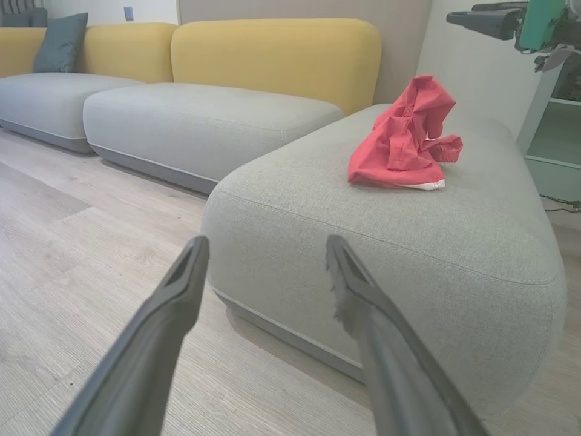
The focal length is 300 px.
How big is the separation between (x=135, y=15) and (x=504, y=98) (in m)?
2.588

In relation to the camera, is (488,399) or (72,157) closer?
(488,399)

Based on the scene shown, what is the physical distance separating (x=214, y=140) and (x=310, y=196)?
67.4 cm

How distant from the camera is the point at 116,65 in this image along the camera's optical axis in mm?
1962

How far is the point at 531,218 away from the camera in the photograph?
0.440 meters

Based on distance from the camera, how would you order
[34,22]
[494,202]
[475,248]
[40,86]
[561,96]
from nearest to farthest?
[475,248] → [494,202] → [561,96] → [40,86] → [34,22]

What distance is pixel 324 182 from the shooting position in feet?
1.669

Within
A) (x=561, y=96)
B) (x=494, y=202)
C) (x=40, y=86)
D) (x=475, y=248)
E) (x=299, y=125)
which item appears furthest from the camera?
(x=40, y=86)

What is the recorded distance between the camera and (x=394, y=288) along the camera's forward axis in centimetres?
41.6

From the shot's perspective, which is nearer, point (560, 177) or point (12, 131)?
point (560, 177)

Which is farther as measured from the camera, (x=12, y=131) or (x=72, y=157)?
(x=12, y=131)

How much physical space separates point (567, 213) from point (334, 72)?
115.6 centimetres

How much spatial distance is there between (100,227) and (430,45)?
1.681 metres

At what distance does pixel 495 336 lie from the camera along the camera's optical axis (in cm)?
38.3

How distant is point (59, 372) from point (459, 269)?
737 millimetres

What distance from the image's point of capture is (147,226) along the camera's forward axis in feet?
3.330

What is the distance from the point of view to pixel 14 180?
1.285 metres

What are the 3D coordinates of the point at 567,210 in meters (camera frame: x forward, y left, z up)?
(1.327, -1.231, 0.033)

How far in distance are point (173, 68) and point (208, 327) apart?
172.4cm

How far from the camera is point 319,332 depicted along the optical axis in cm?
51.7

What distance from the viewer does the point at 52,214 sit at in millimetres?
1052

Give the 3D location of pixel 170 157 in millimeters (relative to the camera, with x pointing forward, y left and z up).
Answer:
(1182, 493, 247)

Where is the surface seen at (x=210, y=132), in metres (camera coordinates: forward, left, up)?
(1.036, 0.287, 0.307)
